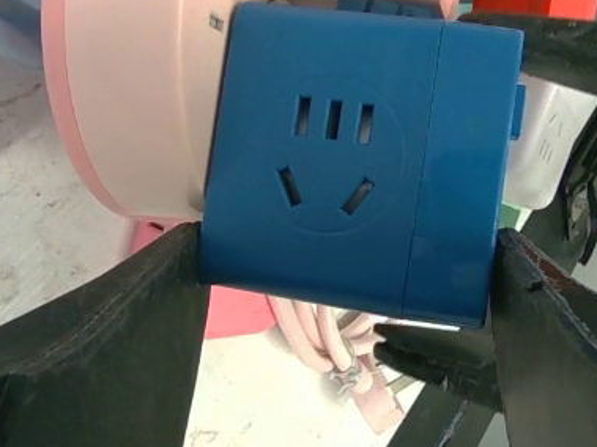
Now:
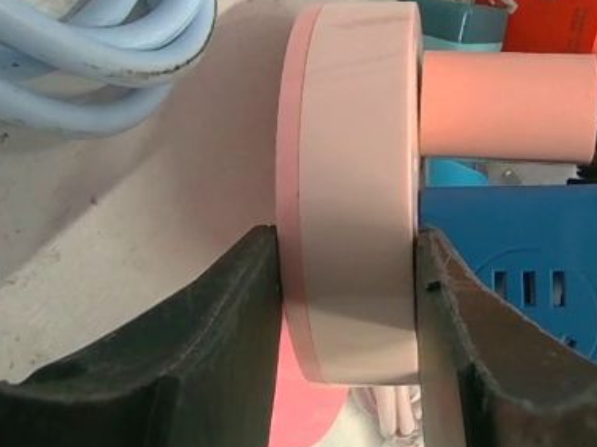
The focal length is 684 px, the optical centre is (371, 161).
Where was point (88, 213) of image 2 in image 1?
hidden
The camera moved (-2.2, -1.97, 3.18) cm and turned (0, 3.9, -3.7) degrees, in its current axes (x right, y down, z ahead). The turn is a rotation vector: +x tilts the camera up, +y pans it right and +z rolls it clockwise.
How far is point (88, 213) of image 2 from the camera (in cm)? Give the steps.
Match in image 1: hidden, so can't triangulate
Depth ≈ 15.5 cm
